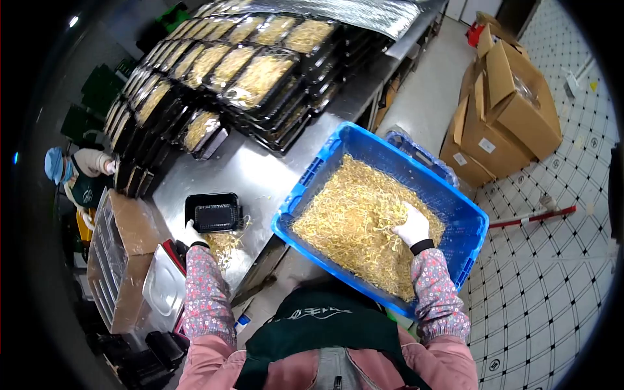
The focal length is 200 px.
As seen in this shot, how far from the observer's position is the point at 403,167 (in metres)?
0.586

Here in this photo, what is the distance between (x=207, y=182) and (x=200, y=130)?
0.659ft

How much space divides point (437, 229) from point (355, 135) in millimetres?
526

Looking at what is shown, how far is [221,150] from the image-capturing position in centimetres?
70.8

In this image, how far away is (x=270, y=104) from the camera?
1.380ft

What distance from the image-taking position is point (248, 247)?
2.004 ft

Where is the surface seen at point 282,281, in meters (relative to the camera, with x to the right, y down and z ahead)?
(-0.274, 0.657, 1.360)

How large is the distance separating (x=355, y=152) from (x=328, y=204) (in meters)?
0.223

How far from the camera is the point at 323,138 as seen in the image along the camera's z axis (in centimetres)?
66.6

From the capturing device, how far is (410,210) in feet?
1.607

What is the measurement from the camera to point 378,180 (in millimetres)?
707

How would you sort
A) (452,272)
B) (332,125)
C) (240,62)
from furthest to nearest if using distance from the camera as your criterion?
(332,125)
(452,272)
(240,62)

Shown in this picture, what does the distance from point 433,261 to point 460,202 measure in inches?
10.81

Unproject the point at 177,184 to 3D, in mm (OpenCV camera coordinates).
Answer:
(-614, -36, 706)

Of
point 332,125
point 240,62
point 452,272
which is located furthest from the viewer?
point 332,125

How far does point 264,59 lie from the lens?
380mm

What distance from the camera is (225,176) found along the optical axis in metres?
0.677

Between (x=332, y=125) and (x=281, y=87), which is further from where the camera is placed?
(x=332, y=125)

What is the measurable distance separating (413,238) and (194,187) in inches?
30.94

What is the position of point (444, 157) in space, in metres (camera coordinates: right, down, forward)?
(1.000, -0.284, 1.367)

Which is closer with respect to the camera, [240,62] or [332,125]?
[240,62]

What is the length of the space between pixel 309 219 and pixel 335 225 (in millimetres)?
89

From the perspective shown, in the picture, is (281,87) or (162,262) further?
(162,262)
